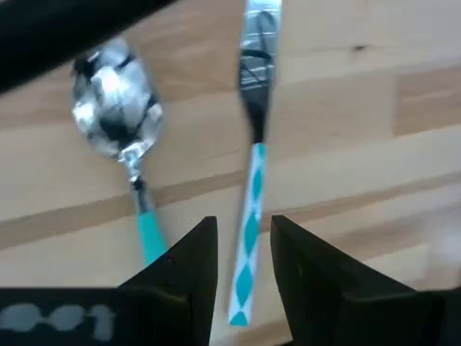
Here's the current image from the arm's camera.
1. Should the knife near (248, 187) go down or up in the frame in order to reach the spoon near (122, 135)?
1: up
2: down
1
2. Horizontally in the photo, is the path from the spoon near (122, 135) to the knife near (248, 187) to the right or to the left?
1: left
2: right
2
